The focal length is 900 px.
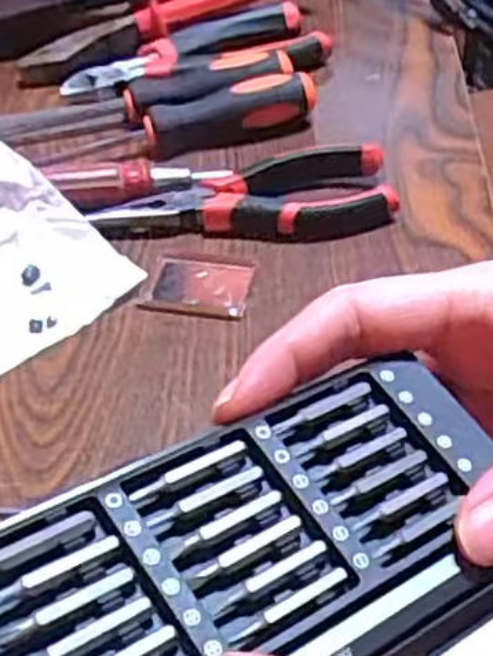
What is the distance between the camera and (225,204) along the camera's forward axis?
454 mm

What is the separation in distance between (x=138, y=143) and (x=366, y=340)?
13.03 inches

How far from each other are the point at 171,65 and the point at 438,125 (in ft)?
0.531

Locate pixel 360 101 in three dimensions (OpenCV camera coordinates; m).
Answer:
(0.067, -0.130, 0.540)

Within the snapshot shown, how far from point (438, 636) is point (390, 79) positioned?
1.458ft

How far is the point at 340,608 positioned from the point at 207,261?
0.293 meters

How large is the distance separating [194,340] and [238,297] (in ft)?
0.104

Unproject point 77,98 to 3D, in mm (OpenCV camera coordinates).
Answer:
(-93, -127, 535)

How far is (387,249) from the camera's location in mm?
445

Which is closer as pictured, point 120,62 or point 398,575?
point 398,575

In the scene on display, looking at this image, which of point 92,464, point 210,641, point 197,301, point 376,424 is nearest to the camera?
point 210,641

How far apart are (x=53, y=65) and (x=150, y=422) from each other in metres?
0.272

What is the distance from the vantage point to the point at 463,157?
1.613 feet

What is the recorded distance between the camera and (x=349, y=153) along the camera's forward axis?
474 millimetres

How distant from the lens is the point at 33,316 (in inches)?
16.70

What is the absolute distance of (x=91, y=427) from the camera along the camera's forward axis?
1.241 feet

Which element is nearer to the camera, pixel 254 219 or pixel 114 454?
pixel 114 454

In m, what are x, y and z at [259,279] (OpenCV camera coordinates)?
(0.007, -0.022, 0.431)

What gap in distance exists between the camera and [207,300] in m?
0.426

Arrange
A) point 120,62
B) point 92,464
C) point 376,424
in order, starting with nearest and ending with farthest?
point 376,424, point 92,464, point 120,62

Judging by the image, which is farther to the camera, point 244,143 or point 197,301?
point 244,143

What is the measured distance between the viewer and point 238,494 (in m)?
0.179

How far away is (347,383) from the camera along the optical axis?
20.5cm
